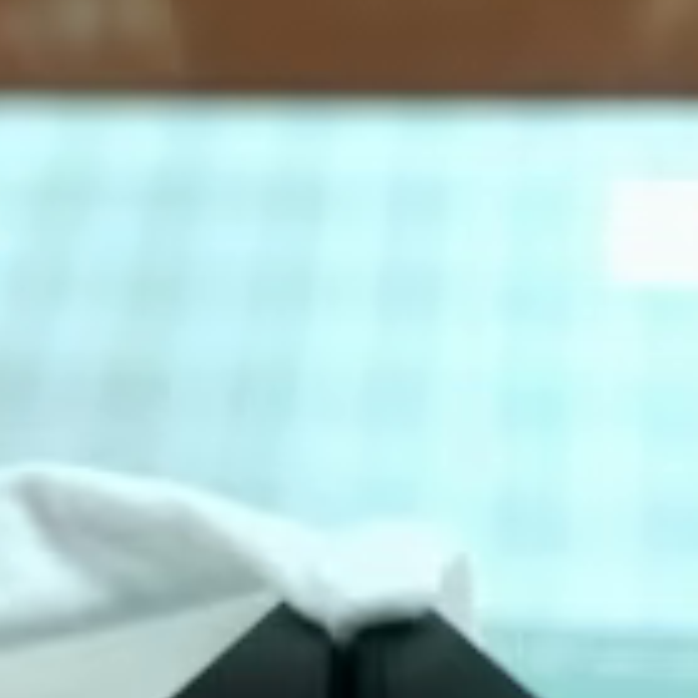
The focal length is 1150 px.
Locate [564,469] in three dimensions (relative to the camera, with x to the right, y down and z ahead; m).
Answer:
(0.121, 0.068, 0.645)

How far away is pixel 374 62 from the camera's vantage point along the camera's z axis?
0.79 meters

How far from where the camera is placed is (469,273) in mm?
717

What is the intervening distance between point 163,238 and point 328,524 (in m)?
0.23

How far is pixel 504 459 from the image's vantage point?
25.61 inches

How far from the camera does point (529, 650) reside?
0.59m

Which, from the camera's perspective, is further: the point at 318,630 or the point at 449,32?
the point at 449,32

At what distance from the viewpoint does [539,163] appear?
0.76 meters

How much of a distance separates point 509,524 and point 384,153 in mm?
277

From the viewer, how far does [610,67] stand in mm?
772

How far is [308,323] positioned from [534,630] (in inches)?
9.08

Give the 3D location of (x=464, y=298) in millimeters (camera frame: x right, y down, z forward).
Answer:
(71, -31, 708)

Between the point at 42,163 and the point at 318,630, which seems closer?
the point at 318,630

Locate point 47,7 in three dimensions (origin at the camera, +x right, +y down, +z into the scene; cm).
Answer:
(-20.3, -23.0, 78.0)

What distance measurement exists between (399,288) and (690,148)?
0.711 ft

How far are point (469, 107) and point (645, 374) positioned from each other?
231 millimetres

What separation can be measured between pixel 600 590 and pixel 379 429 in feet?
0.50

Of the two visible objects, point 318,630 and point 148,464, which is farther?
point 148,464

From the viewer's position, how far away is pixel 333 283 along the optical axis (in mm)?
722

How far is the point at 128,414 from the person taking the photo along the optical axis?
26.93 inches

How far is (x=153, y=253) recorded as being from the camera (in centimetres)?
74.4
